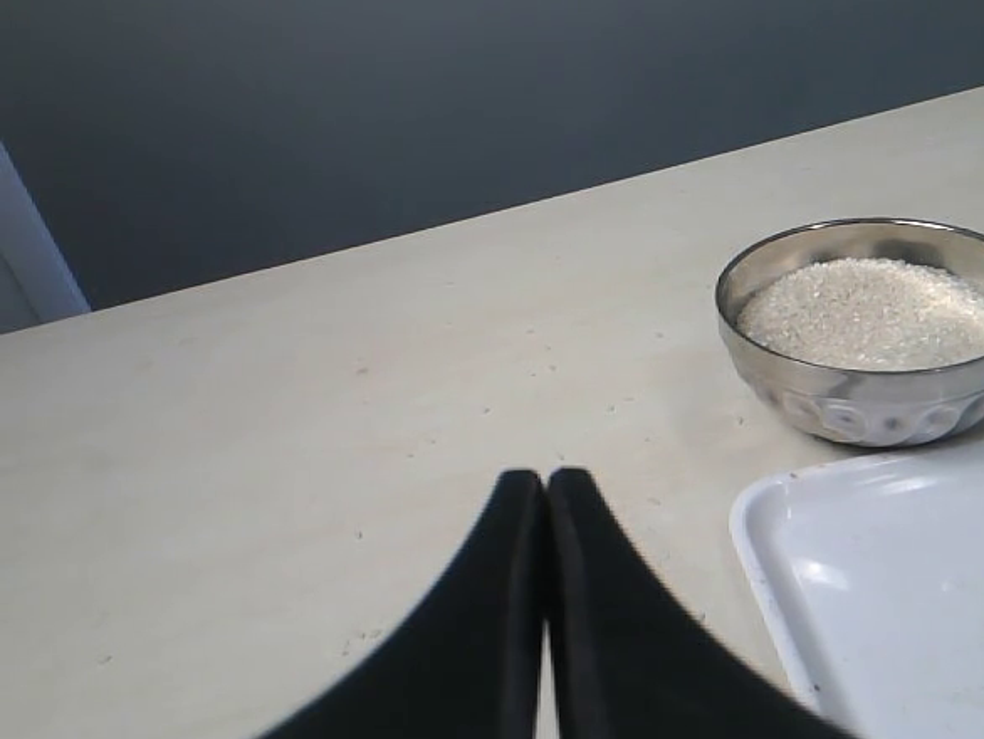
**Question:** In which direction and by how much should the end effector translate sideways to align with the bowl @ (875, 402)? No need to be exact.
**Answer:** Right by 0.14m.

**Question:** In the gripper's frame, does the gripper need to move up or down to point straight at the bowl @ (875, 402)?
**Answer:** Down.

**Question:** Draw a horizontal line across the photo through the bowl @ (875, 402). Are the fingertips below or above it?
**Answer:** Below.

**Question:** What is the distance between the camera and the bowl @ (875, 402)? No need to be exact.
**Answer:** 0.36m.

